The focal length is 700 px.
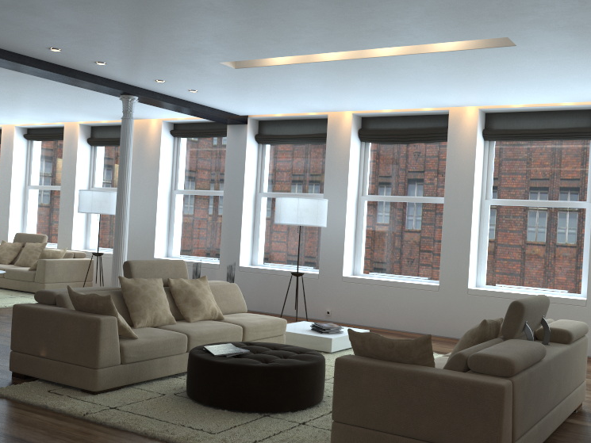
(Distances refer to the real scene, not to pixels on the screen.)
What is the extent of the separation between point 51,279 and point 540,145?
764 cm

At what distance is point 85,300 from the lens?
5.37 m

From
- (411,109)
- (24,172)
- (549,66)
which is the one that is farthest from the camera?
(24,172)

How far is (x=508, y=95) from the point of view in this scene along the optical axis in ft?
26.5

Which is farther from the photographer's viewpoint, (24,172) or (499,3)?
(24,172)

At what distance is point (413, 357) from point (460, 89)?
4700 mm

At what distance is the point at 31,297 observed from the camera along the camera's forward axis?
10.9m

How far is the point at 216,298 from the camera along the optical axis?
723cm

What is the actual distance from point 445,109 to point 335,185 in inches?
75.2

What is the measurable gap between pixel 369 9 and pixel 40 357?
12.0ft

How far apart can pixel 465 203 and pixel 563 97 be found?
1843 mm

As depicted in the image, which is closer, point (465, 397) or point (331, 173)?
point (465, 397)

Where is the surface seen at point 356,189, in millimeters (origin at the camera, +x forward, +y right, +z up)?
(10247, 892, 474)

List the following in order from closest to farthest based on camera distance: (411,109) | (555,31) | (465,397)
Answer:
(465,397), (555,31), (411,109)

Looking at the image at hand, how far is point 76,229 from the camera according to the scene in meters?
13.1

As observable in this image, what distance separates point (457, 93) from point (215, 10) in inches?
143

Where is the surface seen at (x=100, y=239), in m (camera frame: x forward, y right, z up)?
(13.12, -3.61, -0.34)

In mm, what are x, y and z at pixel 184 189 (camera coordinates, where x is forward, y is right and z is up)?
(12128, -1904, 558)

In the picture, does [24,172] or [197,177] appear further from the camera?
[24,172]

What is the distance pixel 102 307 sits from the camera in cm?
531

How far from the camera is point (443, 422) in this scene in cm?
375

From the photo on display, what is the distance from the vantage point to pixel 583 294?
28.2 feet

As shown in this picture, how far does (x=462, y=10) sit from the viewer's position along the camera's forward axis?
5.15 metres
